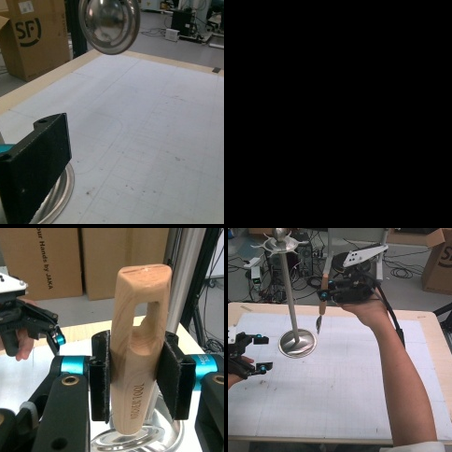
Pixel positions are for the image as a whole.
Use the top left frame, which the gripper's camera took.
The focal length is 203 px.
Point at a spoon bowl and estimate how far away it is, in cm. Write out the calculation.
Pixel: (109, 20)
Edges: (80, 27), (139, 27)
Span in the image = 139 - 80 = 59 px
Real span: about 6.3 cm
Distance = focal length * real span / span in the image = 203 * 6.3 / 59 = 21.7 cm
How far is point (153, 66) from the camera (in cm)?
63.5
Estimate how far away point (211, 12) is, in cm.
362.8
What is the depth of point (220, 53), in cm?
294.4
